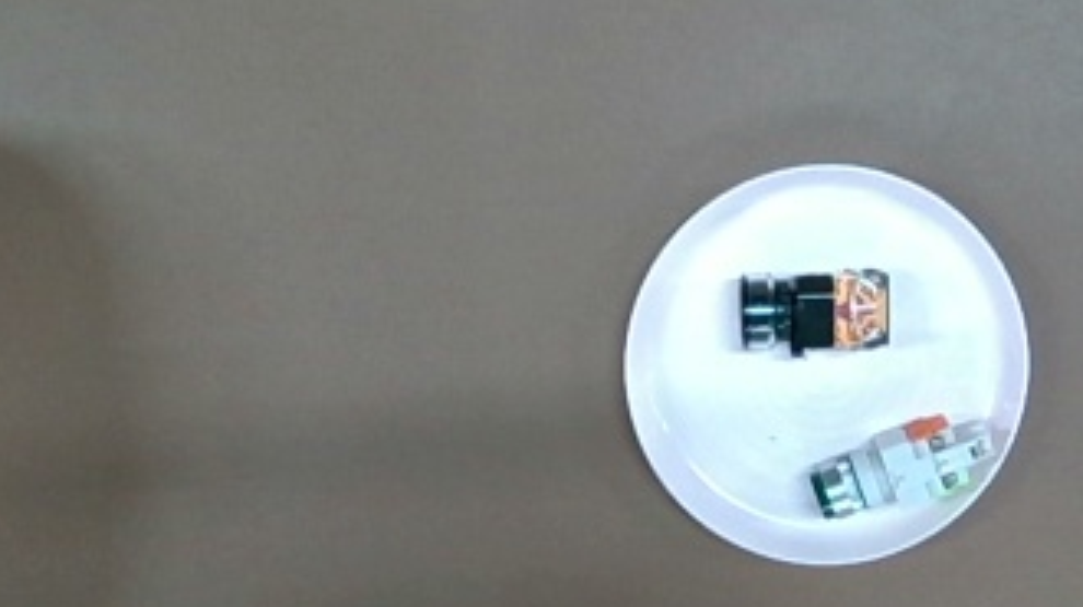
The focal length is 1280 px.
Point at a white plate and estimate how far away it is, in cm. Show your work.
Location: (749, 444)
Opposite edges: (625, 365), (1028, 365)
Span in pixels = 1028 - 625 = 403 px
Actual span ≈ 18.5 cm
Distance = focal length · actual span / span in pixels = 1280 · 18.5 / 403 = 58.8 cm
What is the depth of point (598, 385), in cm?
60.3
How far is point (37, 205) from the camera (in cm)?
59.8
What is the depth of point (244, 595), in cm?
62.9
